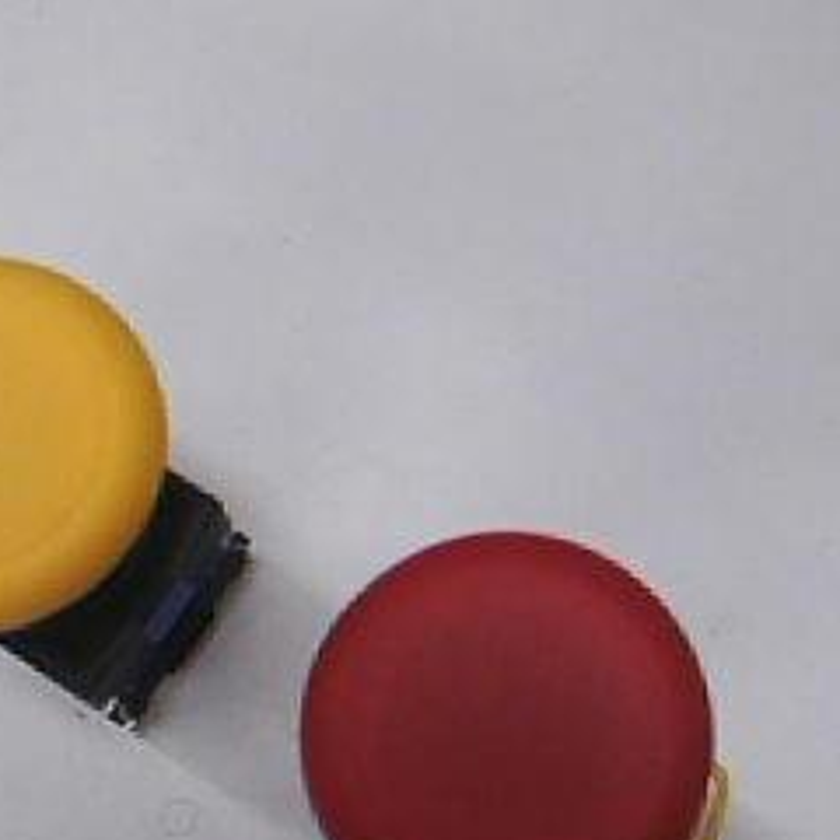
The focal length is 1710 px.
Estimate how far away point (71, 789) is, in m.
0.23
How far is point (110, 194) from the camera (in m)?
0.25
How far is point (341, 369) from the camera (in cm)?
24.6
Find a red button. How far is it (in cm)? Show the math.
Position in the image: (512, 750)
Opposite edges: (302, 738), (712, 738)
Size in the image = 712 − 302 = 410 px
Physical size ≈ 3.8 cm
Depth = focal length × physical size / size in the image = 1710 × 3.8 / 410 = 15.8 cm
